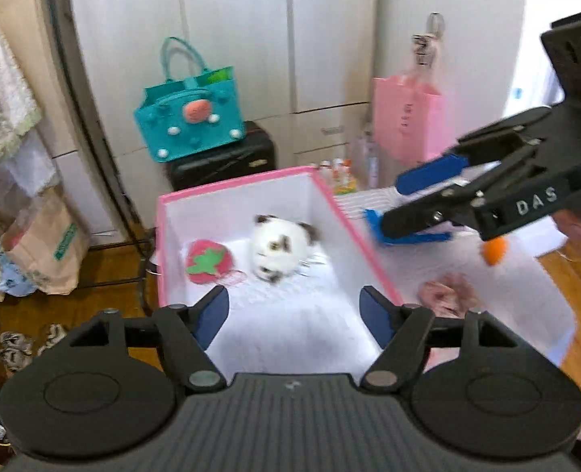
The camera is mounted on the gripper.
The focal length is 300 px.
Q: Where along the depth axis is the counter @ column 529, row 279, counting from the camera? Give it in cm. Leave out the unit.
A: 38.0
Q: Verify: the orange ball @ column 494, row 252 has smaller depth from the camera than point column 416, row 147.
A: Yep
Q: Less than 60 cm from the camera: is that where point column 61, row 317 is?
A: Nope
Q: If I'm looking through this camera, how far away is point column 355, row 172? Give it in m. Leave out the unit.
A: 1.305
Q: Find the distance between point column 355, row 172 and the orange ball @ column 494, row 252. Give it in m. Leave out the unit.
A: 0.965
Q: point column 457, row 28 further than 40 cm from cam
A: Yep
